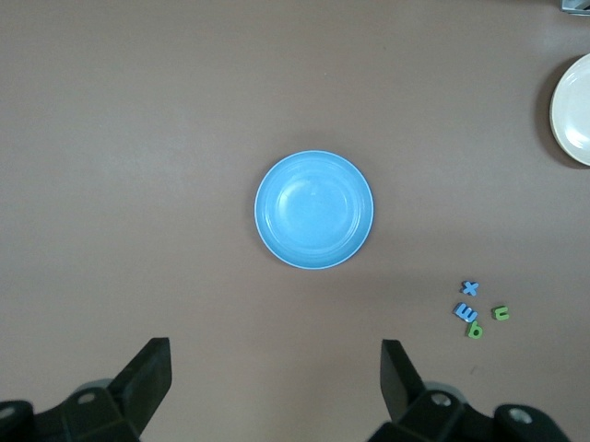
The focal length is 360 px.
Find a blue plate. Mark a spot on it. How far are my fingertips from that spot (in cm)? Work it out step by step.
Where the fingertips would meet: pixel (275, 359), depth: about 16.4 cm
Blue plate: pixel (313, 210), depth: about 61.9 cm
Ahead = object depth - fingertip depth = 61.9 - 16.4 = 45.5 cm
Right of the fingertips: about 3.8 cm
Down from the fingertips: about -8.7 cm
Straight-line distance = sqrt(ahead^2 + right^2 + down^2) = sqrt(45.5^2 + 3.8^2 + (-8.7)^2) = 46.5 cm
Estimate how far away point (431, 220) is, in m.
0.636
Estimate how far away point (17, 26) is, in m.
0.580
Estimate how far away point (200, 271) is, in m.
0.626
